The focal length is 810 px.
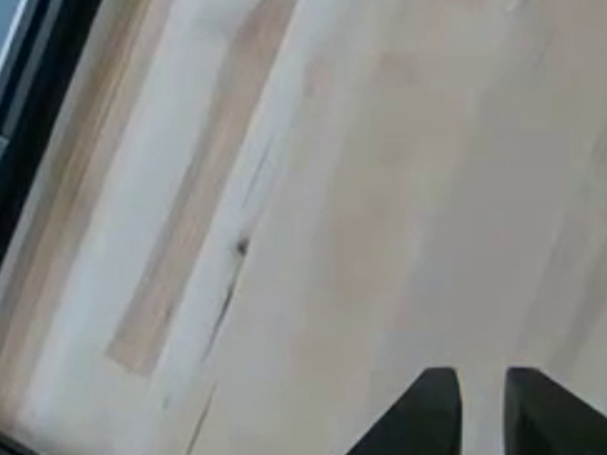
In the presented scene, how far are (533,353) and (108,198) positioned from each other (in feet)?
0.64

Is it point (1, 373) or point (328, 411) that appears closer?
point (328, 411)

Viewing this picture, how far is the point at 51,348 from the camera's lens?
36.8 centimetres

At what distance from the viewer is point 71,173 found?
37.7 centimetres

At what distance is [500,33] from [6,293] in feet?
0.80

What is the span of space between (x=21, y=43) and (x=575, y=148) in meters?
0.24

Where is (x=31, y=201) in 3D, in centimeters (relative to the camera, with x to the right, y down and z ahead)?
(-12.0, -1.1, 38.5)

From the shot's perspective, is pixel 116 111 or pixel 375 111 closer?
pixel 375 111

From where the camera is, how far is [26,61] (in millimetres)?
376

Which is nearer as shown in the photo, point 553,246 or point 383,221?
point 553,246

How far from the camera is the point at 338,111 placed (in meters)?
0.32

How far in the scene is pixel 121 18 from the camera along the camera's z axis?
0.38 meters

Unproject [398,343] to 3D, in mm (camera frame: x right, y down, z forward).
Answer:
(36, 43, 298)

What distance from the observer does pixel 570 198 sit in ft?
0.91

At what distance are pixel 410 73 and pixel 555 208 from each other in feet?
0.26

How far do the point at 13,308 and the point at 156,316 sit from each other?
0.08 metres

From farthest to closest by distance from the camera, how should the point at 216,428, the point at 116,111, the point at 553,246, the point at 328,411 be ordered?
the point at 116,111 > the point at 216,428 > the point at 328,411 > the point at 553,246

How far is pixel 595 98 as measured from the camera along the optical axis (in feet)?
0.91

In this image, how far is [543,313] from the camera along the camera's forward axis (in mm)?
276

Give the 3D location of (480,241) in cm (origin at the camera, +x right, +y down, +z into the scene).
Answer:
(6.5, 0.5, 29.0)

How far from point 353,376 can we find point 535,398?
21.6cm

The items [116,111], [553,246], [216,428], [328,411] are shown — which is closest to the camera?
[553,246]

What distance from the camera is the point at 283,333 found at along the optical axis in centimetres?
32.0
